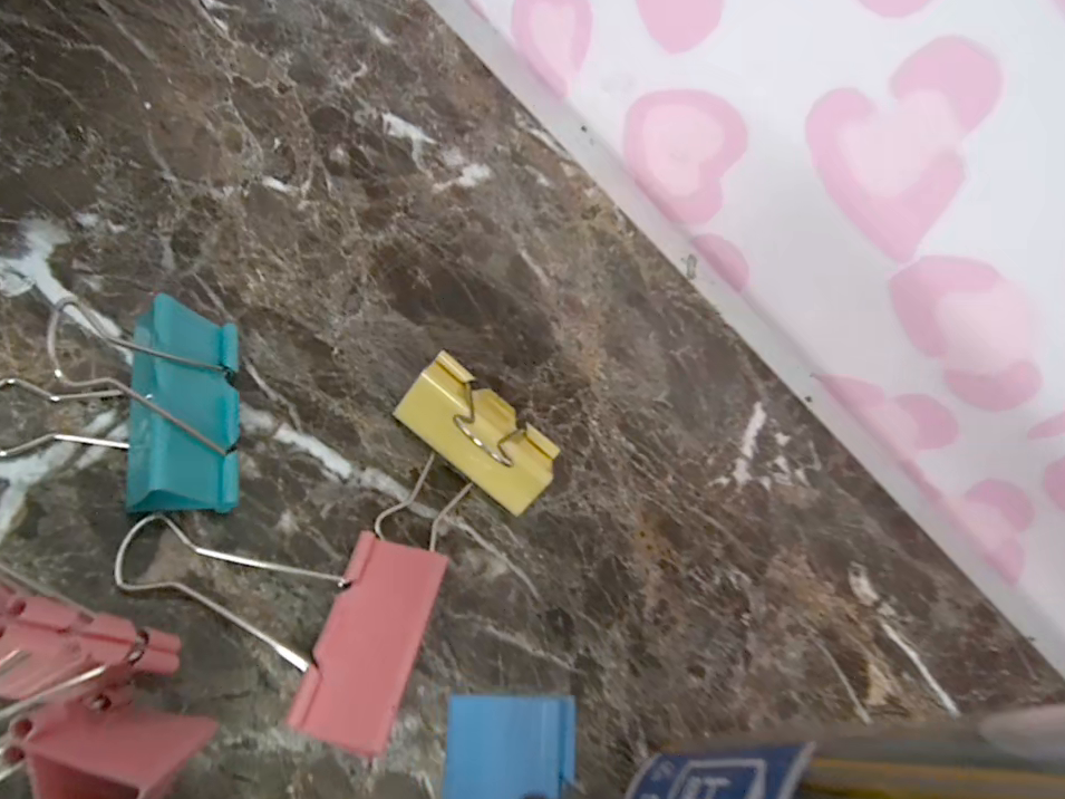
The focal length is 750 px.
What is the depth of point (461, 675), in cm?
21.9
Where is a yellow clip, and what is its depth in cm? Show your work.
Location: (470, 425)
Endpoints: (416, 381), (545, 488)
Apparent span = √((545 − 416)² + (488 − 381)²) = 168 px
Physical span ≈ 5.0 cm
Distance from the camera = focal length × physical span / apparent span = 750 × 5.0 / 168 = 22.3 cm
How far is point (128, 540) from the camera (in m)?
0.192
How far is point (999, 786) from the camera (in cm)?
13.5
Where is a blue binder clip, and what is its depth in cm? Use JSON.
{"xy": [187, 412], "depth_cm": 19.9}
